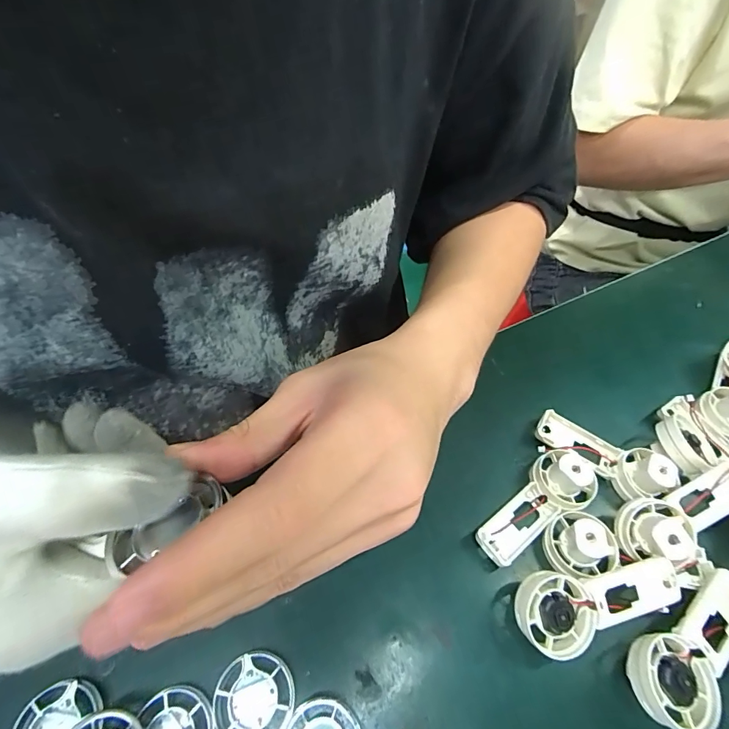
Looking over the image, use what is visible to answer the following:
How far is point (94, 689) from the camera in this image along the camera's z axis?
0.207 metres

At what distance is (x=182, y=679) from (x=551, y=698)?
0.192 meters

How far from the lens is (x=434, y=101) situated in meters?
0.228

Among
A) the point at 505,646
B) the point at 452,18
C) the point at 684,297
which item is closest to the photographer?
the point at 452,18

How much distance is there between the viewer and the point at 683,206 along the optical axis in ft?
1.854

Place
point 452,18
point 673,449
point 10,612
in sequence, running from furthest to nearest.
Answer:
1. point 673,449
2. point 452,18
3. point 10,612

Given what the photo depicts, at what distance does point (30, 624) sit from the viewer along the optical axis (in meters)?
0.124

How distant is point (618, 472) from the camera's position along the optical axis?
27.8cm

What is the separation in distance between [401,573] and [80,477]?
0.632 ft

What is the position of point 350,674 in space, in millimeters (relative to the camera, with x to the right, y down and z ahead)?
(-8, 163, 219)

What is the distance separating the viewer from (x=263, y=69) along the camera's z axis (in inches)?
6.11

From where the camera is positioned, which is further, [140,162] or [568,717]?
[568,717]

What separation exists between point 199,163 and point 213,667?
24.3 centimetres

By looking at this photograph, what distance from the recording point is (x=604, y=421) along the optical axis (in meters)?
0.312

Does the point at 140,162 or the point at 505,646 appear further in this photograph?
the point at 505,646

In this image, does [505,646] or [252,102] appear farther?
[505,646]

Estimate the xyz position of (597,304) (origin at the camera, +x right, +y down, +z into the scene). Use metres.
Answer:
(0.216, -0.056, 0.387)

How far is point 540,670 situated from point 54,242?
0.990 feet

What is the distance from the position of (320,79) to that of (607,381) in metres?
0.298

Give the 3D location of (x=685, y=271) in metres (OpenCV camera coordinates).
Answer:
(0.325, -0.094, 0.423)

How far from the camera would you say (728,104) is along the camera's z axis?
47.9cm

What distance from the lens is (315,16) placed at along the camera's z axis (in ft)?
0.514

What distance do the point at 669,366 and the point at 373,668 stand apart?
12.61 inches
